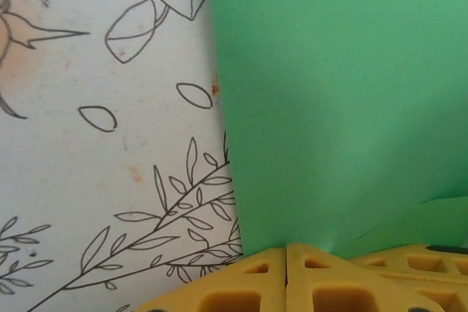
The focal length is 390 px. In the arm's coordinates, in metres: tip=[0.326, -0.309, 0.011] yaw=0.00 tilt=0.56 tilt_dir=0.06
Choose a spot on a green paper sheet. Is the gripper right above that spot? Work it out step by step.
Green paper sheet: at (372, 1)
Going straight down, the gripper lands at: (282, 262)
Offset right in the picture: about 0.020 m
Offset up in the picture: about 0.060 m
Picture right, in the arm's axes = (cos(yaw), sin(yaw)) = (cos(0.00), sin(0.00)) = (1.000, 0.000)
Picture up, in the arm's axes = (-sin(yaw), cos(yaw)) = (0.000, 1.000)
Move = offset right * picture right + offset up * picture up = 0.020 * (1.000, 0.000) + 0.060 * (0.000, 1.000) = (0.020, 0.060) m
Target = tip + move = (0.326, -0.309) + (0.020, 0.060) = (0.346, -0.249) m
Length of the move = sqrt(0.020^2 + 0.060^2) = 0.063 m
Lined up (within 0.02 m)? 0.063 >= 0.02, so no
